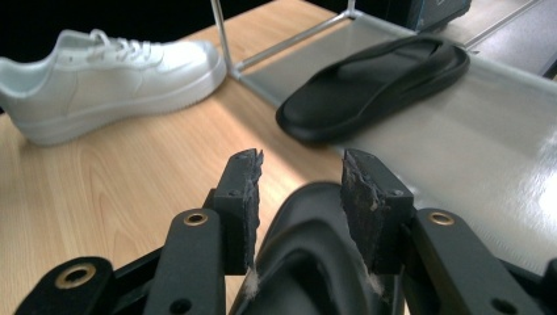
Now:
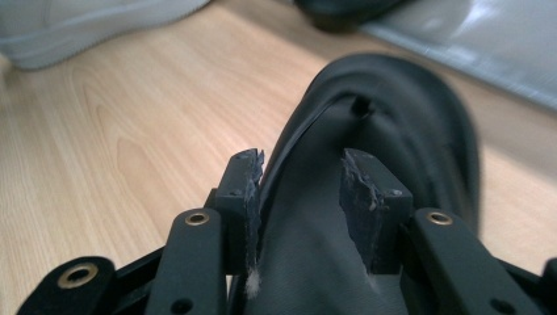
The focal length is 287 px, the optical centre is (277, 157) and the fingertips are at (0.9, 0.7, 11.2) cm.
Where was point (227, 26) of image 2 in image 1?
[220, 123]
